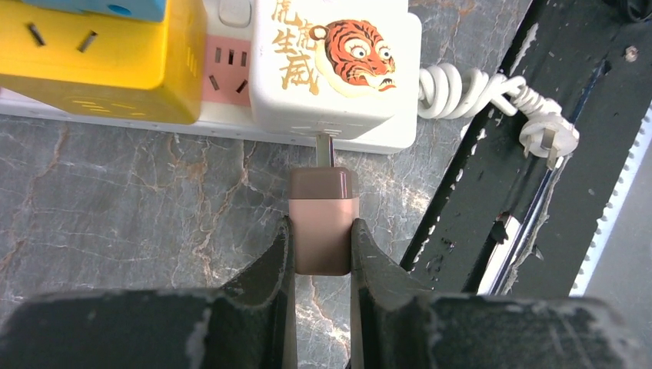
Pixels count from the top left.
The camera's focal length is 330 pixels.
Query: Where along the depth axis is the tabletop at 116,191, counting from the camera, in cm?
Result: Around 18.1 cm.
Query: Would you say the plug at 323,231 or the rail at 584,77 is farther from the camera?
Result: The rail sits farther back.
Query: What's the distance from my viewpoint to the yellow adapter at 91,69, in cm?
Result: 10.1 cm from the camera.
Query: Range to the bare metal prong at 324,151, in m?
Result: The depth is 0.143 m.
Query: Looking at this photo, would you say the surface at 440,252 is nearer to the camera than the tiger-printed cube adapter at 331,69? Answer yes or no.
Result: No
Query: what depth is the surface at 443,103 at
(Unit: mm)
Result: The surface at 443,103 sits about 190 mm away.
